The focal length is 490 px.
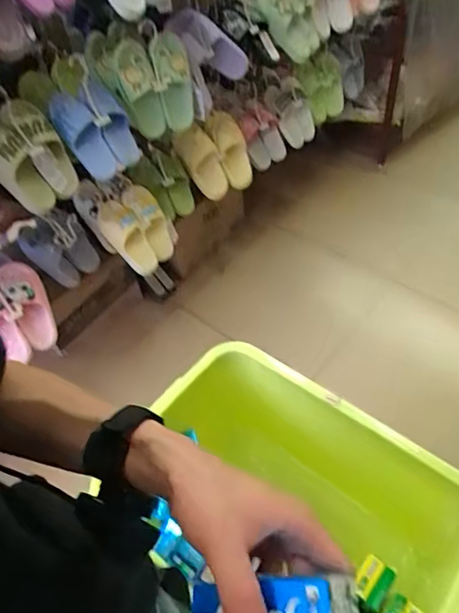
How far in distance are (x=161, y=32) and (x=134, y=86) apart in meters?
0.145

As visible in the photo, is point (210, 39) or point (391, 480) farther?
point (210, 39)

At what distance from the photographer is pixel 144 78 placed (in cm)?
122.1

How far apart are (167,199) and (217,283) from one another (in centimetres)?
50.3

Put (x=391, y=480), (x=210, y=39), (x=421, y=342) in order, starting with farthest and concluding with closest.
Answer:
1. (x=421, y=342)
2. (x=210, y=39)
3. (x=391, y=480)

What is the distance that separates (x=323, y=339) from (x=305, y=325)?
0.325 feet

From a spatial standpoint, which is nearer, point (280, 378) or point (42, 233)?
point (280, 378)

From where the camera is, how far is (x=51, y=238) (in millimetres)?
1337

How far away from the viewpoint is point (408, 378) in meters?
1.945

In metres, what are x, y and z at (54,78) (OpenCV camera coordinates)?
(-0.429, -0.559, 1.195)

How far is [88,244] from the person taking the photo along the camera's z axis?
1449mm

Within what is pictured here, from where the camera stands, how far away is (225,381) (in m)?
0.861

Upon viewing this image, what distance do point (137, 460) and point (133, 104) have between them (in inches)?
45.49

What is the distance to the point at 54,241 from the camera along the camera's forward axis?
1.340 metres

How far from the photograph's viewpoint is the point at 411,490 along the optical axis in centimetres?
78.3

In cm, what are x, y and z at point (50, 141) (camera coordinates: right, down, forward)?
(-42.8, -39.4, 116.2)

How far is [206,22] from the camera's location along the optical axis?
1.296 metres

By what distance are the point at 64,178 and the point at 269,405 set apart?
754 millimetres

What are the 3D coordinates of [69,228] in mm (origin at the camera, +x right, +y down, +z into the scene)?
(-454, -222, 1379)

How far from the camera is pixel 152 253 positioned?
145.3 cm

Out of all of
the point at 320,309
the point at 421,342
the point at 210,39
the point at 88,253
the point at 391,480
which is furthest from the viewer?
the point at 320,309

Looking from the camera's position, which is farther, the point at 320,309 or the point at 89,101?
the point at 320,309

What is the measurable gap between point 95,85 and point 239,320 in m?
1.132
